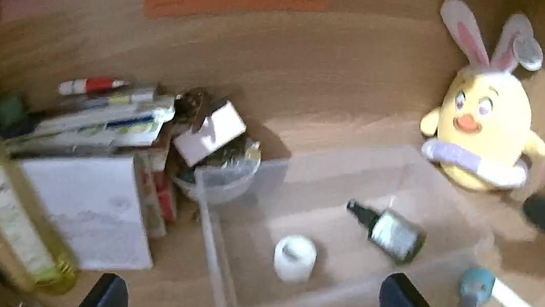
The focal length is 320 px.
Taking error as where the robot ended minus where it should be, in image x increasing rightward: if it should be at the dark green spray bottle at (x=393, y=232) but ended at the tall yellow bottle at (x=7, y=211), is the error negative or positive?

negative

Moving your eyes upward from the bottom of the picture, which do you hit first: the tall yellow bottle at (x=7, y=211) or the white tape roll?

the white tape roll

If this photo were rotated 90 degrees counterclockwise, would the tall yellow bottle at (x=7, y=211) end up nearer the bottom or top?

bottom

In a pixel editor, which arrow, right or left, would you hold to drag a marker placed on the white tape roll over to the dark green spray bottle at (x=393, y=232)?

right

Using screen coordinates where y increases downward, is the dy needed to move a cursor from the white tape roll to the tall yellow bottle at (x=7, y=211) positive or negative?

negative

